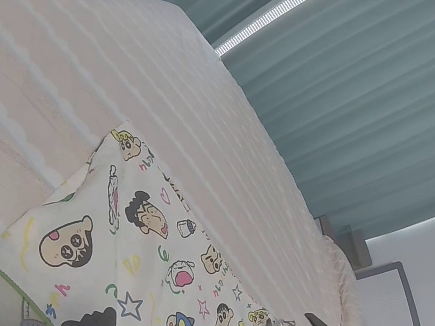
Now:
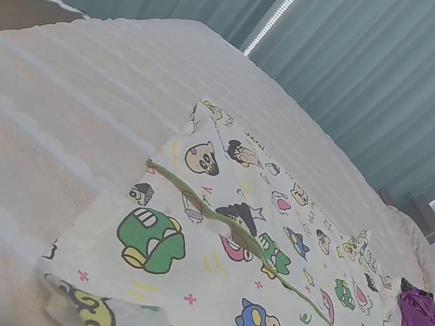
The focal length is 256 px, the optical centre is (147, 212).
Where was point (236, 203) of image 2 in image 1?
[96, 311]
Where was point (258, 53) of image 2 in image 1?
[235, 54]
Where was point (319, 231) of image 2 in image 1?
[221, 305]
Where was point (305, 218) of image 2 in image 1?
[209, 292]
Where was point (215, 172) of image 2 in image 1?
[84, 260]
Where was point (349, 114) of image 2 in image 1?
[310, 139]
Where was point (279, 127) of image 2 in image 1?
[223, 155]
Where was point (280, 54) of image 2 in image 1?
[257, 61]
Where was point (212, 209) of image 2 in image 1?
[57, 324]
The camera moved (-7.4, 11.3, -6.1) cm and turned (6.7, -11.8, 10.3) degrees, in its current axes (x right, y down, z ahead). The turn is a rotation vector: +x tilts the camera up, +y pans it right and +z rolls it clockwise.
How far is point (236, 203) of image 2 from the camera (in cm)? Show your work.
Same point in image 1: (96, 311)
Lens distortion: too large to triangulate
Estimated depth: about 24.8 cm
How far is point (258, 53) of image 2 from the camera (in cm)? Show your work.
Same point in image 1: (235, 54)
Lens distortion: too large to triangulate
Estimated depth: about 126.6 cm
